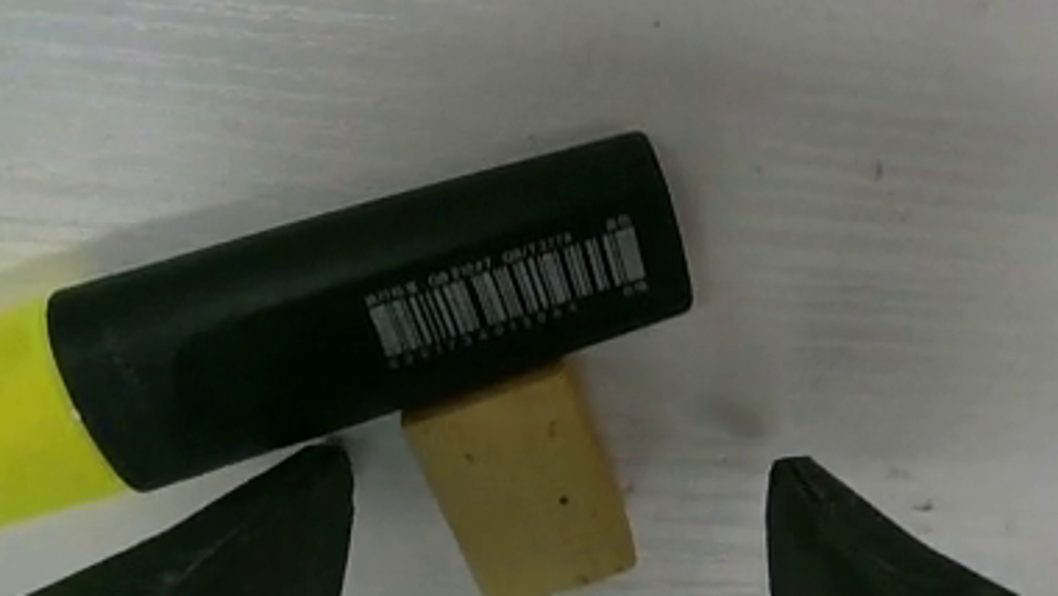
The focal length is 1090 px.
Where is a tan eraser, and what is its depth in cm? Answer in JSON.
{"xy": [513, 458], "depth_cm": 13.8}
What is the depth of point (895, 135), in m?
0.136
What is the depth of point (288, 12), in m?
0.122
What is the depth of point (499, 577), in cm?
14.7
